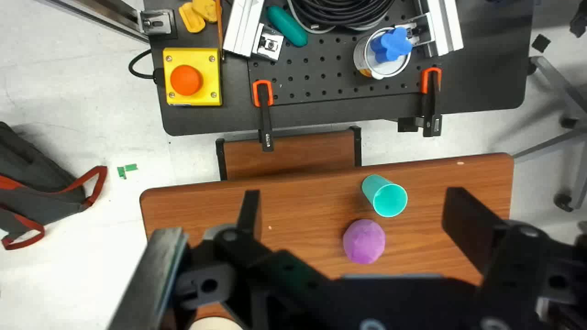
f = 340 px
<question>Let me know how far beyond the can @ <383, 64> the black bench @ <321, 115> sits along the viewing direction.</question>
<answer>Approx. 8.0 centimetres</answer>
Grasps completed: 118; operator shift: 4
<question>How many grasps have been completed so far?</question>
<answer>118 grasps</answer>
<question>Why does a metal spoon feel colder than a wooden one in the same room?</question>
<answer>Metal conducts heat away from your hand faster than wood does.</answer>
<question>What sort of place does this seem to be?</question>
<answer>A robotics lab or workshop</answer>
<question>How far from the camera would you say the red button @ <192, 75> is?</question>
<answer>Approx. 42.5 centimetres</answer>
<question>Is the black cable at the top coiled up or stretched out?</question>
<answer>The black cable is coiled up.</answer>
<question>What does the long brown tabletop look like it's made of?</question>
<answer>It looks like it's made of wood.</answer>
